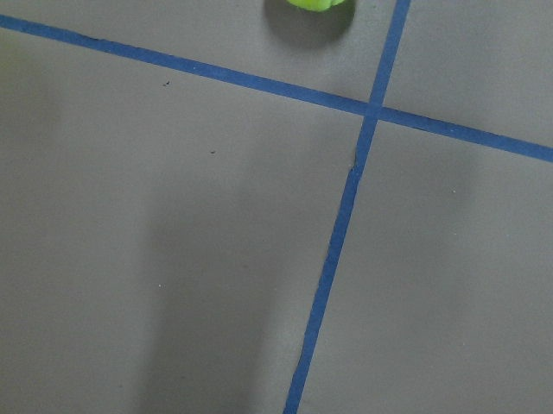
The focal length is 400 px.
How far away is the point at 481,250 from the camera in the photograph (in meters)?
0.292

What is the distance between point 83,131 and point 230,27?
0.463 feet

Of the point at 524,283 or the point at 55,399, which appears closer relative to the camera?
the point at 524,283

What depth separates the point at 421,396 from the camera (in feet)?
0.971

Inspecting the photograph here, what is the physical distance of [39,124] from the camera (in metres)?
0.318

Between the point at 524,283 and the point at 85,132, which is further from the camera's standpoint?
the point at 85,132

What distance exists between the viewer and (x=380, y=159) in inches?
11.73

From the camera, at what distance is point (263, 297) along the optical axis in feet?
1.001

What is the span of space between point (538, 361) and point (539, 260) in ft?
0.244

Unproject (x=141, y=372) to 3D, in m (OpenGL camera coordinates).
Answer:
(-0.107, -0.131, -0.313)

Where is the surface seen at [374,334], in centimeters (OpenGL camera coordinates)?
(7.2, -9.6, -29.9)

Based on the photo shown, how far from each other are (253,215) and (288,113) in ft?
0.268

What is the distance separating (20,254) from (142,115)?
149 mm

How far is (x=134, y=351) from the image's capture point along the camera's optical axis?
313 millimetres

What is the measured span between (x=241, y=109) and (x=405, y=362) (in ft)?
0.746

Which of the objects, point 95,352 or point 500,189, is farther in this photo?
point 95,352

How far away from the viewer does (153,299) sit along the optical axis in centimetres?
31.2

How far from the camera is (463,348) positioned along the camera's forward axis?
293mm

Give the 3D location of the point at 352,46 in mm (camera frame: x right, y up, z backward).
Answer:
(56, 120, -299)

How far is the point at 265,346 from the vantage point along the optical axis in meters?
0.305

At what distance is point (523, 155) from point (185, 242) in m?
0.259
